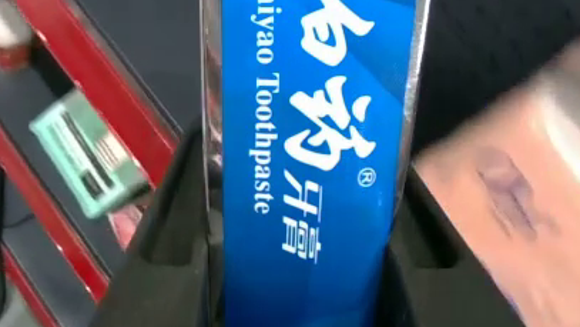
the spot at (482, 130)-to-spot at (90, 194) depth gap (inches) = 13
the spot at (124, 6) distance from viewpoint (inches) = 14
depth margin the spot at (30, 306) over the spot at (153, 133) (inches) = 24
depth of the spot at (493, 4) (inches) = 18
